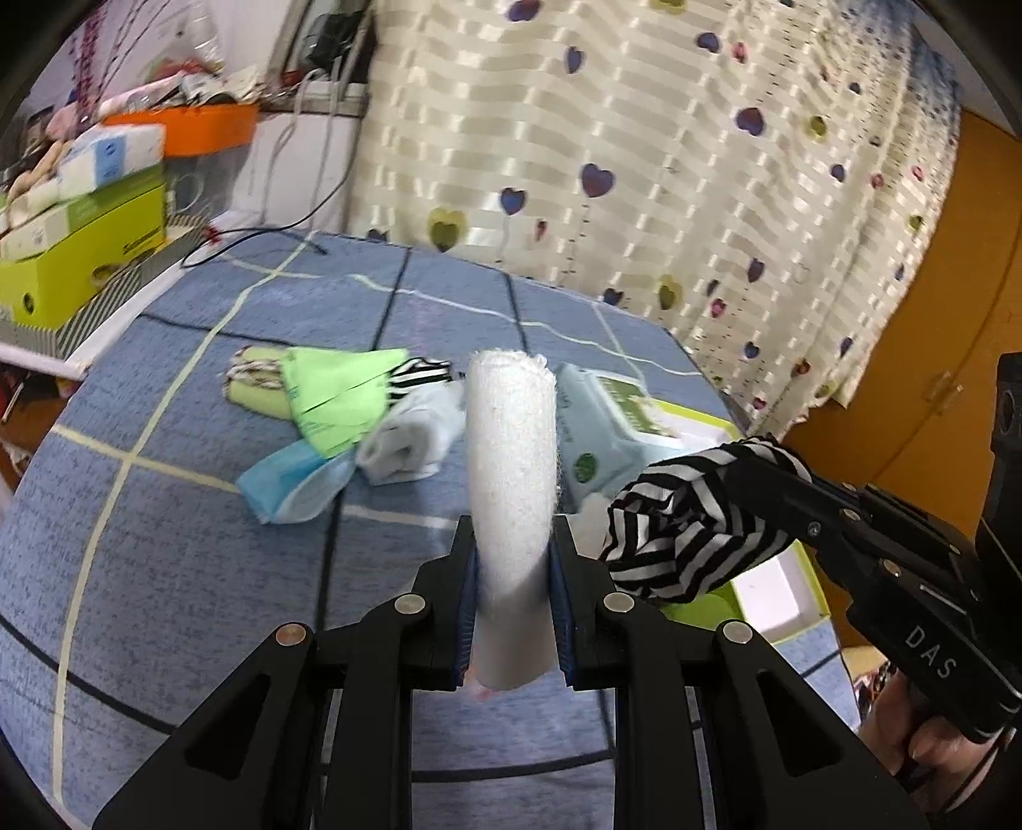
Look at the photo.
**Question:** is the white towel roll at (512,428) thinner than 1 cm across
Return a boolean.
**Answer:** false

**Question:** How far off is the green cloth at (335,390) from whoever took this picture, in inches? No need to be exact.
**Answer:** 9 in

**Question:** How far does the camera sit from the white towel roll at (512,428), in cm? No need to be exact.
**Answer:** 11 cm

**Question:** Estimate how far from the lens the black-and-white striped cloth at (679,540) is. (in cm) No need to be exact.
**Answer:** 14 cm

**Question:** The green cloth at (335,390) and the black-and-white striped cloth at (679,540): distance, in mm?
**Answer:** 218 mm

